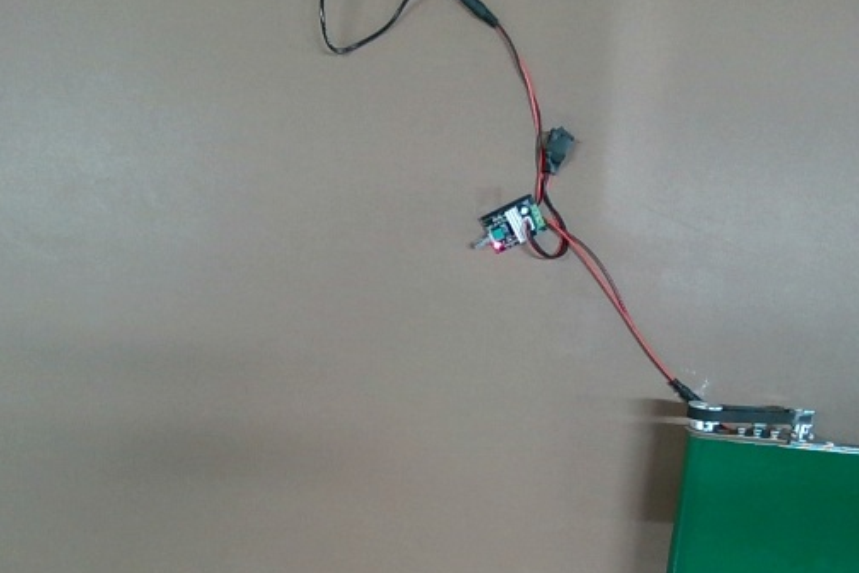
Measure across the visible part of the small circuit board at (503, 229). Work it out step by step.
Physical span ≈ 6.4 cm
Endpoints: (474, 244), (539, 211)
Span in pixels = sqrt((539 - 474)^2 + (244 - 211)^2) = 73 px
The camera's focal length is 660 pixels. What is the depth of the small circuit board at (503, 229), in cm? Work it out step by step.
Depth = focal length * physical span / span in pixels = 660 * 6.4 / 73 = 57.9 cm
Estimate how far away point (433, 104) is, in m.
0.572
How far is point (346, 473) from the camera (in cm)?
61.3
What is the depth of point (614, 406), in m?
0.612
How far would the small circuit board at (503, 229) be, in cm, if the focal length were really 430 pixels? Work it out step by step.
Depth = focal length * physical span / span in pixels = 430 * 6.4 / 73 = 37.7 cm
